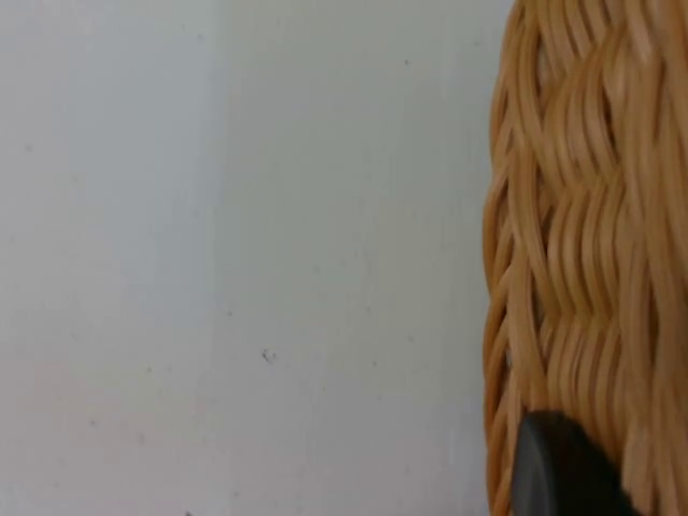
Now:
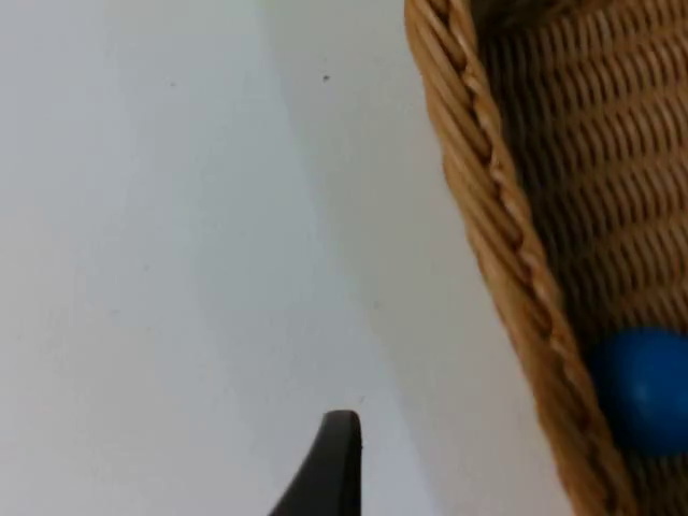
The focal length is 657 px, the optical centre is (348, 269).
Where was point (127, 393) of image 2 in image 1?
out of view
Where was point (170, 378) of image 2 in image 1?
out of view
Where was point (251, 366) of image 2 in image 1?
[0, 429]
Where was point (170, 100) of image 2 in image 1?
out of view
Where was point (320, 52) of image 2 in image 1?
out of view
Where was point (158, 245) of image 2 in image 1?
out of view
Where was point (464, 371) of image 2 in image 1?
[359, 499]
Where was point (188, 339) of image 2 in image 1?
out of view
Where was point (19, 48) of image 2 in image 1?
out of view
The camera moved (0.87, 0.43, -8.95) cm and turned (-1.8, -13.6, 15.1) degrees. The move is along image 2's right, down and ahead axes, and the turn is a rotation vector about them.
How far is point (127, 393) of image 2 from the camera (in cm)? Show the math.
Same point in image 1: out of view, so can't triangulate
Estimated depth: about 21.4 cm
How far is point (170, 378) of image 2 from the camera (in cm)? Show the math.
Same point in image 1: out of view, so can't triangulate
Estimated depth: about 21.6 cm
